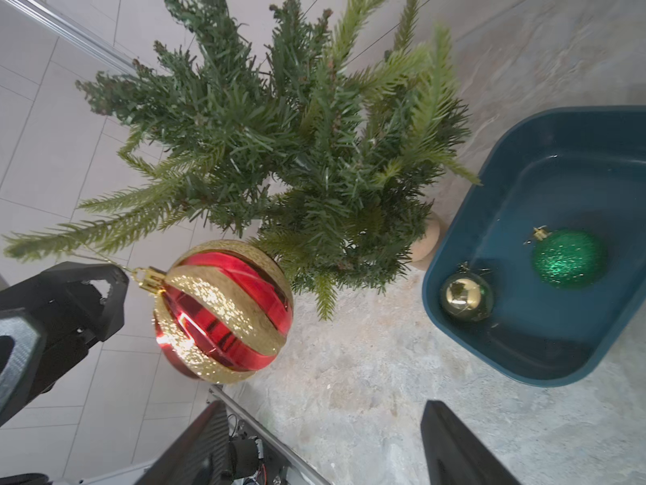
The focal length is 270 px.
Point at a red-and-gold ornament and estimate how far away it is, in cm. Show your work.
Position in the image: (223, 294)
Edge pixels: (193, 248), (251, 375)
Size in the image = √((251 − 193)² + (375 − 248)²) = 140 px
True size ≈ 8.1 cm
Depth = focal length × true size ÷ size in the image = 270 × 8.1 ÷ 140 = 15.6 cm
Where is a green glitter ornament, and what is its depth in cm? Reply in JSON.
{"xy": [571, 253], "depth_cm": 25.2}
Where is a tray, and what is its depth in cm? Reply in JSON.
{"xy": [616, 172], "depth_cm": 28.0}
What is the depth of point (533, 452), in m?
0.279
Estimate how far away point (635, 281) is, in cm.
25.1
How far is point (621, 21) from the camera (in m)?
0.311
